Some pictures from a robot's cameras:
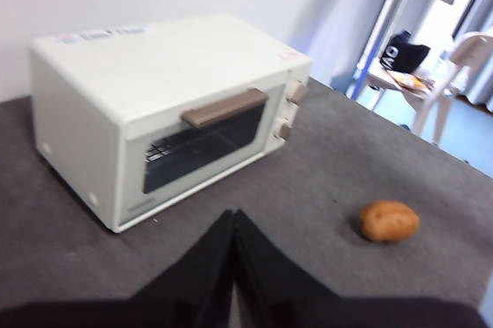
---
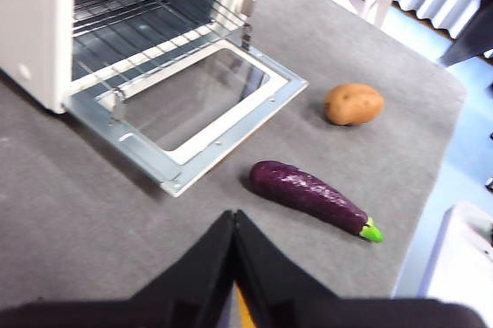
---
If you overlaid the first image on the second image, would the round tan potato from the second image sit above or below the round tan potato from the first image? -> Above
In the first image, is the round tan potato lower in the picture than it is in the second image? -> Yes
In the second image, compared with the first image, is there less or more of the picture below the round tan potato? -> More
